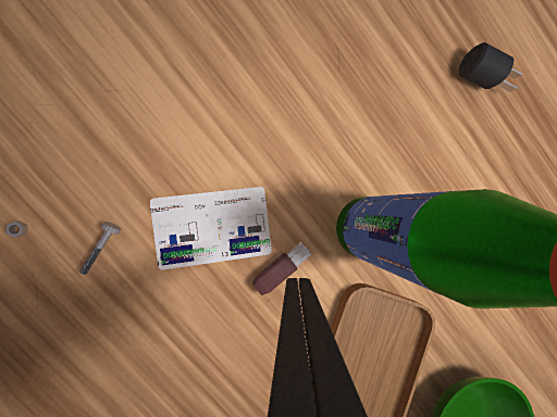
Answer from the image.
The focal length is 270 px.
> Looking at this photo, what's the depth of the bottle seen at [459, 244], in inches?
4.0 inches
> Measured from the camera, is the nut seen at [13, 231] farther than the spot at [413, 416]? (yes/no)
no
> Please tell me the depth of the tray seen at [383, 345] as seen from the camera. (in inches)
8.8 inches
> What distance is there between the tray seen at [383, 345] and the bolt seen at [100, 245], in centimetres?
23.4 centimetres
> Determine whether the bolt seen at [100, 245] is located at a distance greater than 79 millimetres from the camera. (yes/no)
yes
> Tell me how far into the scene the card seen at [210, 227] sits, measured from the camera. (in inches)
8.0 inches
